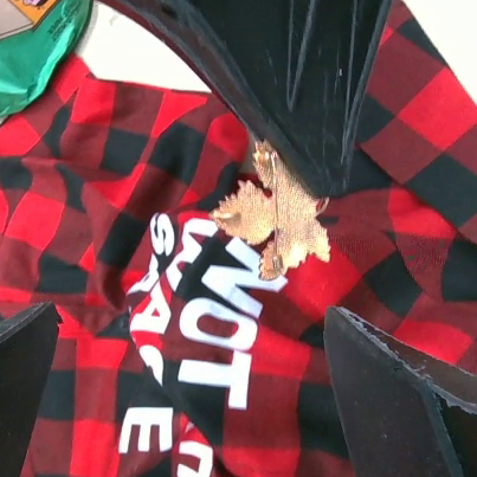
> Put a dot at the midpoint of the white lettering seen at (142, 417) and the gold-tan brooch: is the white lettering to the dot's left or right?
left
> If a robot sorting these two by position mixed up its rule and ordered them left-to-right instead of right-to-left, which comes first, the gold-tan brooch or the white lettering?
the white lettering
